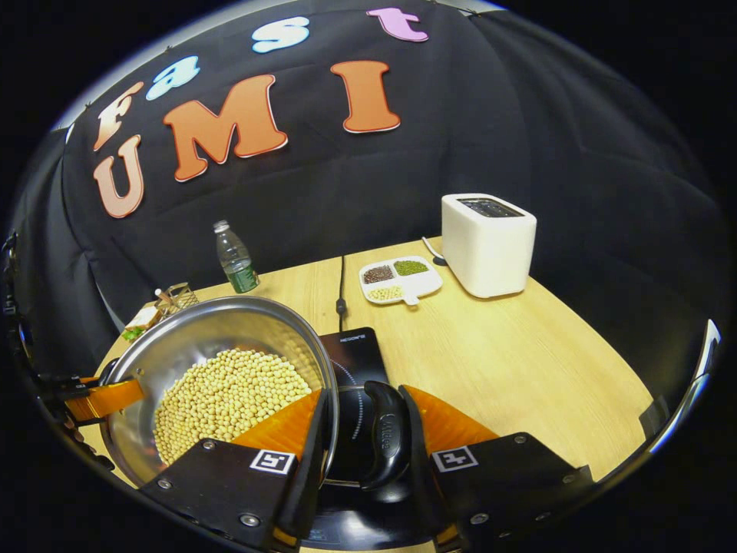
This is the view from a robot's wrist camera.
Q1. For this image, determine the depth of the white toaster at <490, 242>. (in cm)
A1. 32.8 cm.

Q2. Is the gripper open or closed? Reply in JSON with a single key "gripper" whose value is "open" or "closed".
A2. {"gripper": "open"}

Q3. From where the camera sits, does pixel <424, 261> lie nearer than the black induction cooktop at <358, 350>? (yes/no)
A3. No.

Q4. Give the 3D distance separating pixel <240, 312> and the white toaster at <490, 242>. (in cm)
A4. 33.9 cm.

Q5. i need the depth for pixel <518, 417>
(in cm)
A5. 19.3 cm.

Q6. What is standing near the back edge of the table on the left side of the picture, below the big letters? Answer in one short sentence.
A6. It is a clear plastic bottle with a green label.

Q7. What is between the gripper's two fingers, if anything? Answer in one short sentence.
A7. The black handle of the metal pan is between the gripper's fingers.

